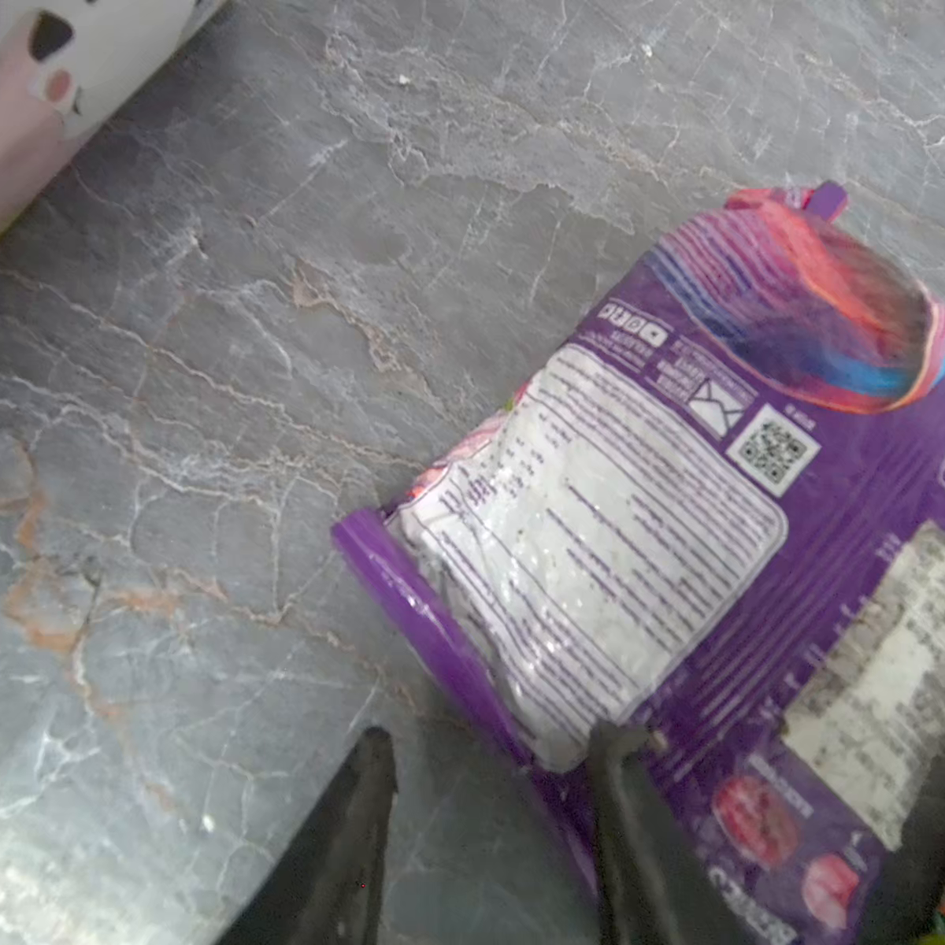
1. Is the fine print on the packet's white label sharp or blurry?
Blurry
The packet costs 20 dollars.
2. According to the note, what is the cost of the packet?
20 dollars
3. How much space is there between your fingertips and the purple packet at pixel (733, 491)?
about 0.064 m
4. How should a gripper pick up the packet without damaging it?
Grip it gently and avoid squeezing hard, since the packaging looks thin and flexible.
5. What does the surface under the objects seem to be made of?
It seems to be grey veined stone, such as marble, or a material made to look like it.
